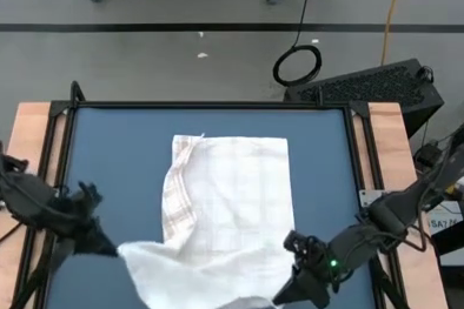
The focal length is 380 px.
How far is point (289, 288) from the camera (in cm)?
68.2
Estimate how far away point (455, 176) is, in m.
0.643
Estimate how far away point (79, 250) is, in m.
0.661
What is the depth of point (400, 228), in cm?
62.8
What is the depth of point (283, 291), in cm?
68.9
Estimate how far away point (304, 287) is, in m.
0.602
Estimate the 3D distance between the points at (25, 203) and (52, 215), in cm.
8.4
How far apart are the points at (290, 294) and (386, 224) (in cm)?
20.9
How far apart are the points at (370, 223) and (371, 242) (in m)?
0.064
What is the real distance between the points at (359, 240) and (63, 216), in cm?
48.0
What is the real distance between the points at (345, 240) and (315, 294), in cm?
10.0
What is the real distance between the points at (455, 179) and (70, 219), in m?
0.660
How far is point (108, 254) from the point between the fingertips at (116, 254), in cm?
1.4
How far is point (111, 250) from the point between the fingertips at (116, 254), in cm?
1.6
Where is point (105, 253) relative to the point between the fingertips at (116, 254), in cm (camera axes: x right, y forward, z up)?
-1.6, -1.1, 0.5
